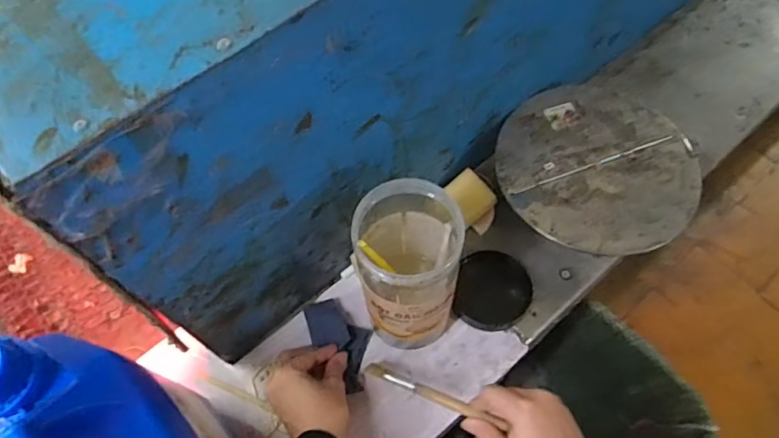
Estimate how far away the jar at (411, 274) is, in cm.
51.4
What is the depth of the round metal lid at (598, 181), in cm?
60.9
